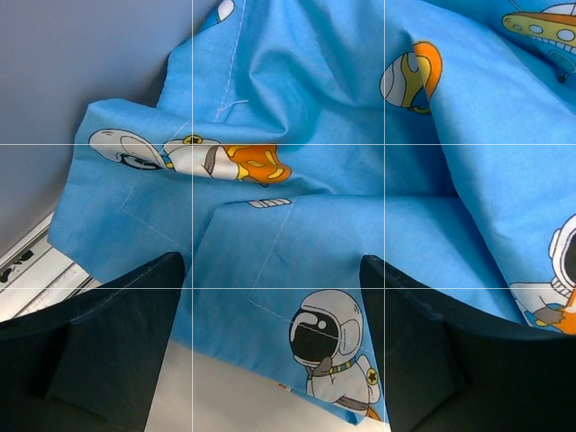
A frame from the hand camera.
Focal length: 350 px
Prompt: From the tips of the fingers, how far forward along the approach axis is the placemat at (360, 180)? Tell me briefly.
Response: About 1.4 inches along the axis.

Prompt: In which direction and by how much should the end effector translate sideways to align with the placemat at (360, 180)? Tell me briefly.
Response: Close to 1.6 inches right.

